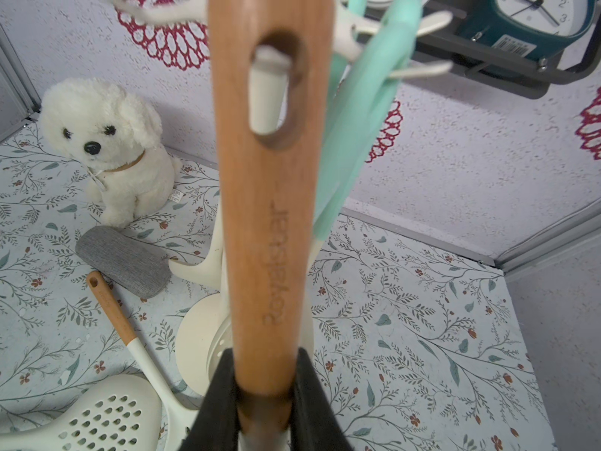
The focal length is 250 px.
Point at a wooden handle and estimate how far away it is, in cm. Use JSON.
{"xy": [98, 285], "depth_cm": 38.6}
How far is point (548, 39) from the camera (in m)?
0.22
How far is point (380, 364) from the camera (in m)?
0.41
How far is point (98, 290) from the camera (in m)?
0.38
